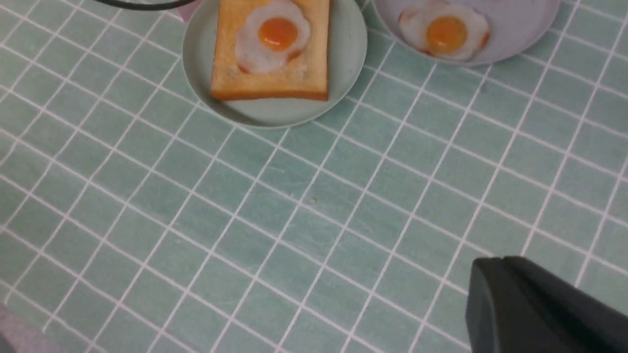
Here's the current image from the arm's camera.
Q: Distance of the spot at (584, 300) relative to the spot at (468, 238)?
A. 0.165 m
B. 0.316 m
A: B.
Q: What is the depth value of the spot at (468, 238)?
A. 0.395 m
B. 0.247 m
A: A.
Q: Can you estimate how far the spot at (94, 16) is from the spot at (218, 132)?
A. 0.142 m
B. 0.331 m
C. 0.217 m
D. 0.505 m
A: C.
Q: Please report the distance between the lens and the spot at (218, 132).
A. 0.716 m
B. 0.451 m
A: B.
